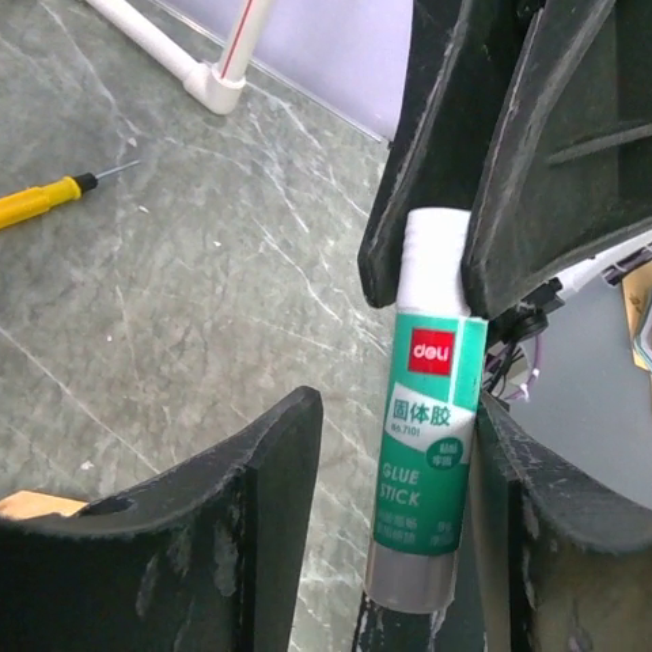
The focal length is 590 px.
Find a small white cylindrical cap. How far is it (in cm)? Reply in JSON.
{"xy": [431, 292], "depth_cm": 11.5}
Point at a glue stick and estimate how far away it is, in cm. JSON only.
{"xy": [439, 336], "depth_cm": 11.4}
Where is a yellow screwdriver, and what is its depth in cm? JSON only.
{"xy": [19, 207], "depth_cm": 43.6}
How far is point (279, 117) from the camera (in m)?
0.66
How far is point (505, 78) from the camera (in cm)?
15.5
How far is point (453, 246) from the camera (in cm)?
11.5
